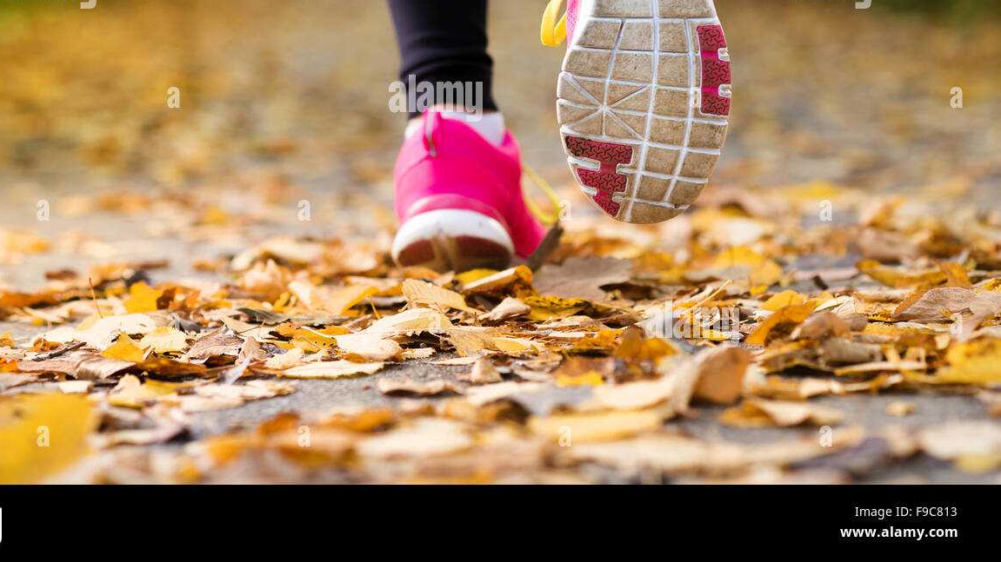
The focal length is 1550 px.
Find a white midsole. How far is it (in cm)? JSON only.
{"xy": [450, 229], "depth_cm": 91.7}
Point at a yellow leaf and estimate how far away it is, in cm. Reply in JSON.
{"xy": [28, 438], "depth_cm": 65.8}
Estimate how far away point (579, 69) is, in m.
0.831
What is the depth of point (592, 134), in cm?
83.7
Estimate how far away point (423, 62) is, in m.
0.975
